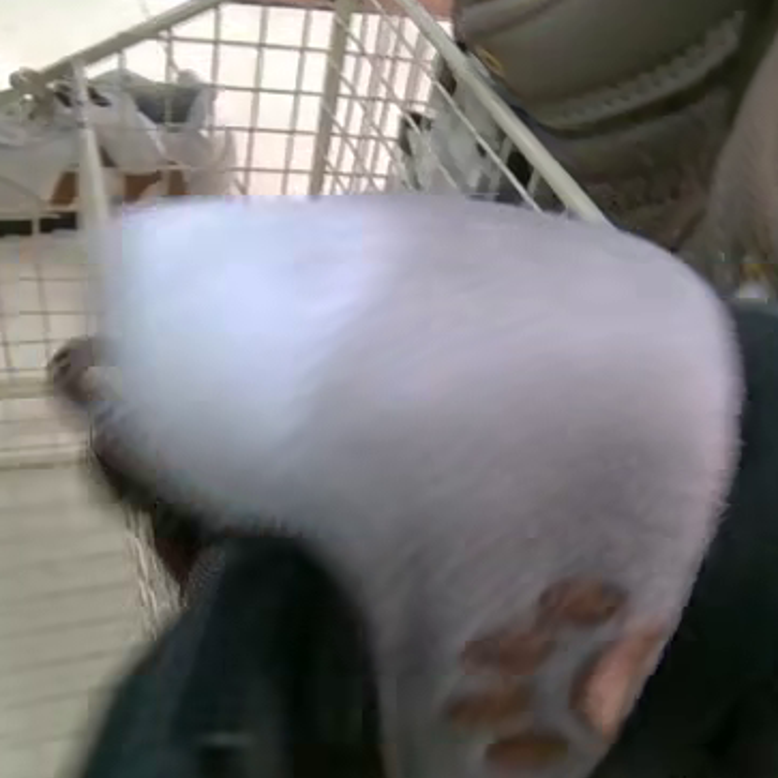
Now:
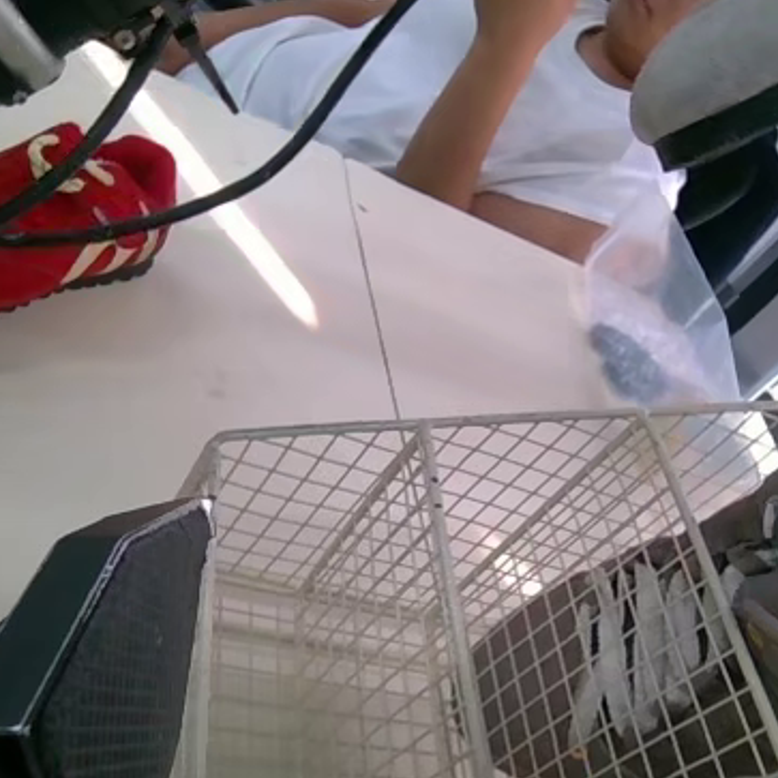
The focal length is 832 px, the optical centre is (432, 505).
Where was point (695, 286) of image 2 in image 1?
out of view
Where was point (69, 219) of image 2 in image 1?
out of view
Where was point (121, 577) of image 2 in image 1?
on the gripper
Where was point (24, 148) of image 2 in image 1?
out of view
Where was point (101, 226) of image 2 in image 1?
out of view
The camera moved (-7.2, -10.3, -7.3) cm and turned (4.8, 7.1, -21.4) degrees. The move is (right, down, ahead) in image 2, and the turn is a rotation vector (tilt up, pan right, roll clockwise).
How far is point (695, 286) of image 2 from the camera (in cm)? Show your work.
Same point in image 1: out of view, so can't triangulate
Depth ≈ 68.7 cm
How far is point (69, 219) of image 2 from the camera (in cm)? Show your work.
Same point in image 1: out of view, so can't triangulate
Depth ≈ 38.7 cm
